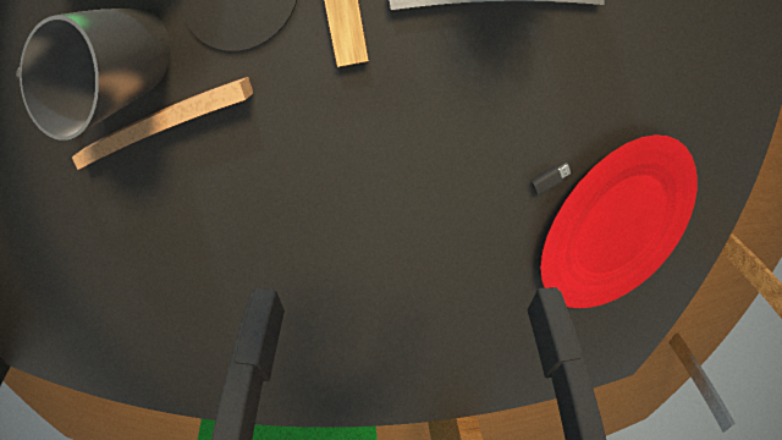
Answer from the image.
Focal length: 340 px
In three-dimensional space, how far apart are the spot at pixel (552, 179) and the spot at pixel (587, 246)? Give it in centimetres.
12.8
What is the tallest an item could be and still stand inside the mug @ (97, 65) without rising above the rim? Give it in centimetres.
9.7
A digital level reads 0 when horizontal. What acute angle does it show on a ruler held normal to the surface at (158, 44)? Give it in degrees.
3
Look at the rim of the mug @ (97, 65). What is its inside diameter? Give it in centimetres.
7.7
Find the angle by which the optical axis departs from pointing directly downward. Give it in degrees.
34
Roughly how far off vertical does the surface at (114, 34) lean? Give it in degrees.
1
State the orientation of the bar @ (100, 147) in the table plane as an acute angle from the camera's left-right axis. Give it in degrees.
10
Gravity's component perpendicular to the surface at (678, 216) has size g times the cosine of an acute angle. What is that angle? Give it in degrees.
11
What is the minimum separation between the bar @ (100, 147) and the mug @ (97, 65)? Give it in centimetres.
1.9
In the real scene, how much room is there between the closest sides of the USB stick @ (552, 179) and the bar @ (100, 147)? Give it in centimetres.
26.5
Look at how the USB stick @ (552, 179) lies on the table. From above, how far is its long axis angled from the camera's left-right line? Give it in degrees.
32
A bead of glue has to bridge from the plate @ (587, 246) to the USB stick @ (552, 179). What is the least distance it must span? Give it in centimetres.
1.3
